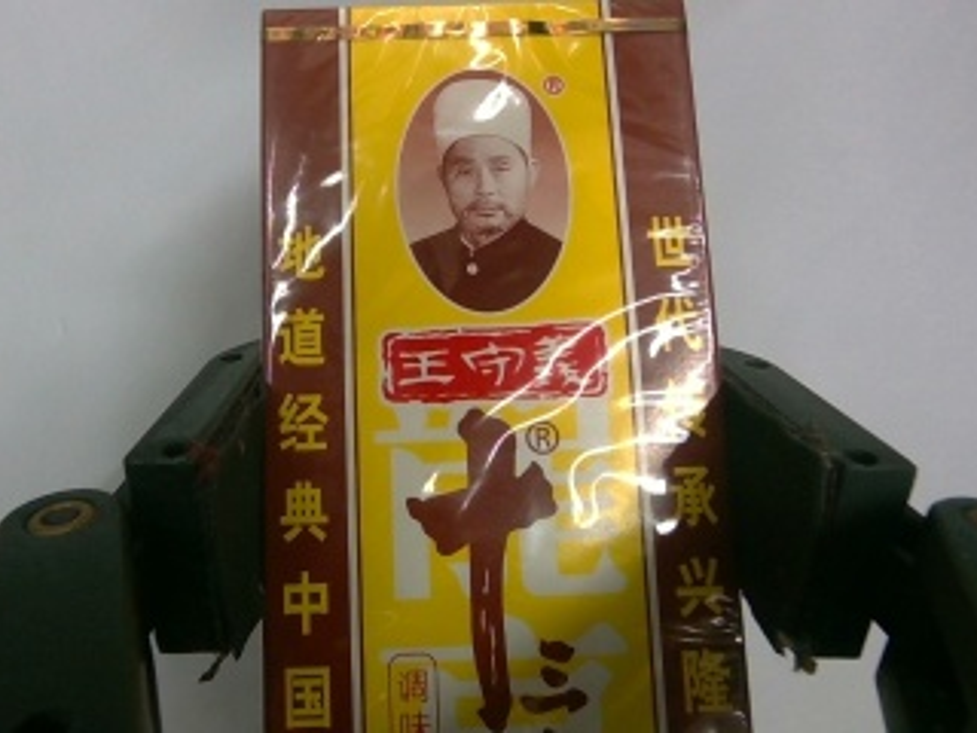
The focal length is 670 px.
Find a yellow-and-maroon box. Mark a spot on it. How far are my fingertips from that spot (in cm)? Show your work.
Where the fingertips would meet: pixel (481, 411), depth ≈ 11.4 cm
Yellow-and-maroon box: pixel (502, 594), depth ≈ 7.3 cm
Ahead = object depth - fingertip depth = 7.3 - 11.4 = -4.1 cm
Right of the fingertips ≈ -0.1 cm
Down from the fingertips ≈ 1.7 cm
Total distance = √(ahead² + right² + down²) = √((-4.1)² + (-0.1)² + 1.7²) = 4.4 cm
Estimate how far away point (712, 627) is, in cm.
7.3
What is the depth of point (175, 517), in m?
0.06
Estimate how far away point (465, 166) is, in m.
0.08
